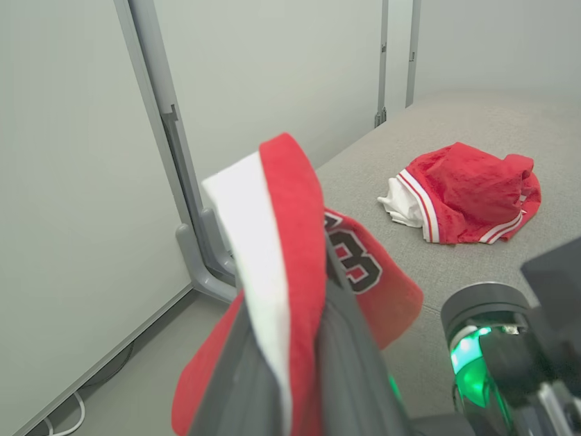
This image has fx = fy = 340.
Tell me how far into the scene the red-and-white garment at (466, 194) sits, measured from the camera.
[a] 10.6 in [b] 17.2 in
[b]
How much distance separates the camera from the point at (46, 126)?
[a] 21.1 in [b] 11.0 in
[a]
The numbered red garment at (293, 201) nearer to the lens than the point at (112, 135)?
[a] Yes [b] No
[a]
